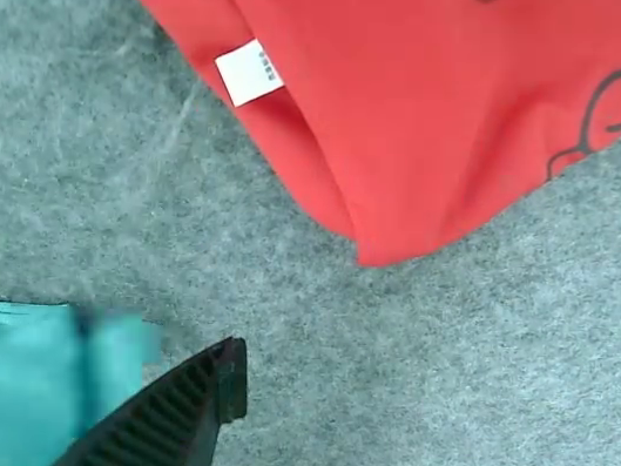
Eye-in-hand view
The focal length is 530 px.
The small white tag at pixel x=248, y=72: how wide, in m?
0.014 m.
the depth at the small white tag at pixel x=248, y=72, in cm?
14.9 cm.
